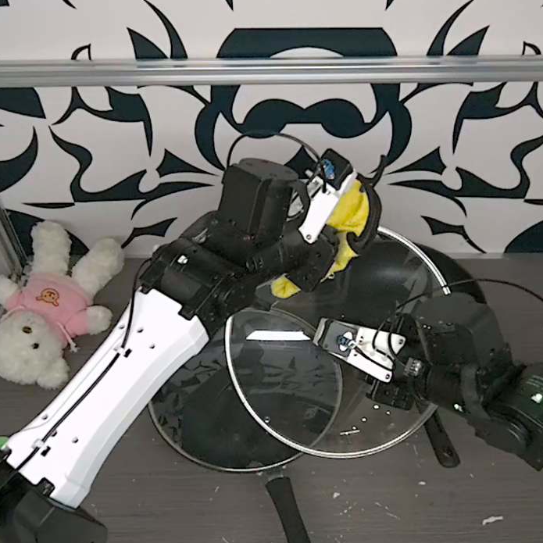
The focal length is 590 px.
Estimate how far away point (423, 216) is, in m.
1.21
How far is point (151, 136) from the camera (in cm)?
106.4
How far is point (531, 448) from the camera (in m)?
0.50
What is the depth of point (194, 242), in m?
0.56
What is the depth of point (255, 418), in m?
0.76
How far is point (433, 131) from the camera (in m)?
1.06
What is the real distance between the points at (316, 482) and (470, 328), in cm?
50.7
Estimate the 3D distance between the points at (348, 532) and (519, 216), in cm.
73.5
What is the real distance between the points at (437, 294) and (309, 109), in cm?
58.1
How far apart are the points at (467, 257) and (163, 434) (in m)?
0.76
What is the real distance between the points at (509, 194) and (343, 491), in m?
0.67
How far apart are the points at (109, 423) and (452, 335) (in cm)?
30.3
